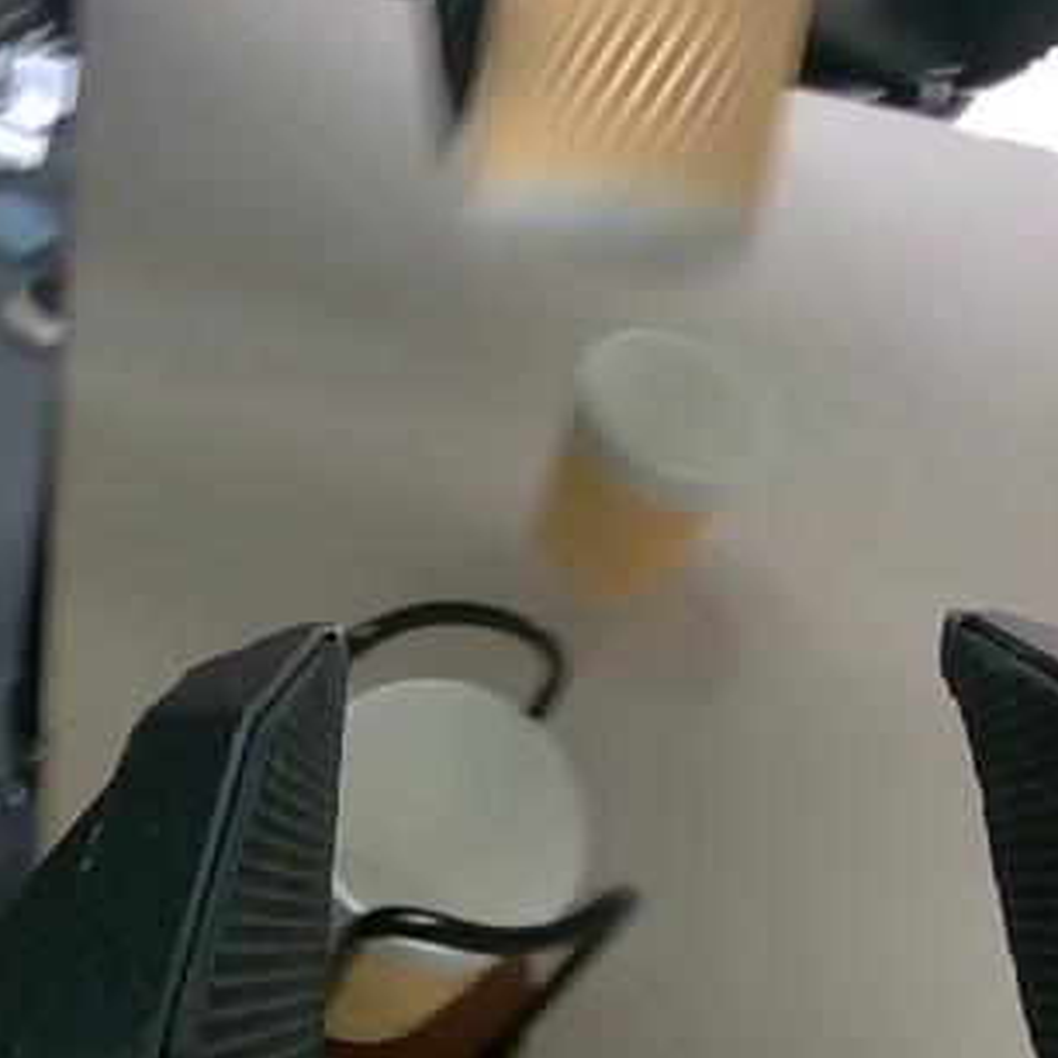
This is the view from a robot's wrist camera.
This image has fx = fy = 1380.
To fit around the paper cup located at 669,433, the fingers should spread 5.9 cm.
The longest visible dimension of the paper cup located at 669,433 is 9.9 cm.
